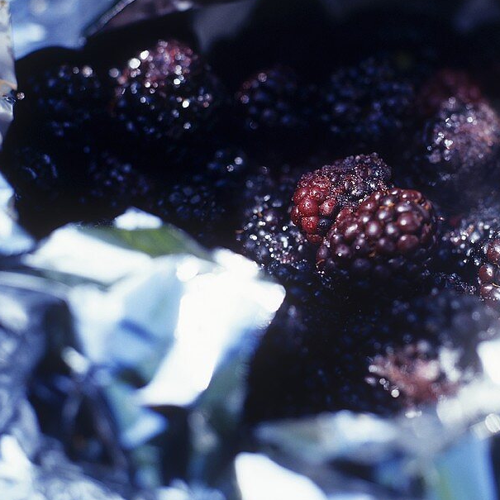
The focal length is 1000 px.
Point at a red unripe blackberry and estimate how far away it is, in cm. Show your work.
Pixel: (379, 240)
Edge pixels: (321, 273), (433, 211)
Apparent size = √((433 - 321)² + (273 - 211)²) = 128 px
Physical size ≈ 2.4 cm
Distance from the camera = focal length · physical size / apparent size = 1000 · 2.4 / 128 = 18.8 cm
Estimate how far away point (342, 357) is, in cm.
18.3
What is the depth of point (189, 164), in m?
0.213
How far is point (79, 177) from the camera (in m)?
0.207
